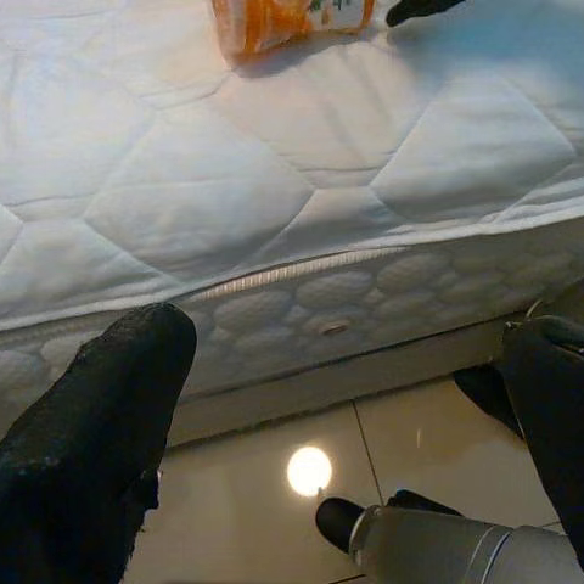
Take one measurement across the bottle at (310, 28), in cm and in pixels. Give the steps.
Physical span: about 9.7 cm
Opposite edges: (217, 28), (363, 28)
Span in the image = 363 - 217 = 146 px
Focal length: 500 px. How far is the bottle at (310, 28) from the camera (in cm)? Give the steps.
Depth = focal length * physical span / span in the image = 500 * 9.7 / 146 = 33.2 cm
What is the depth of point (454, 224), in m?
0.35
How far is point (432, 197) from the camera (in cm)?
33.1
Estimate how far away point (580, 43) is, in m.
0.32
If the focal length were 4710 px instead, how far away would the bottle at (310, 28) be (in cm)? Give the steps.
Depth = focal length * physical span / span in the image = 4710 * 9.7 / 146 = 312.9 cm
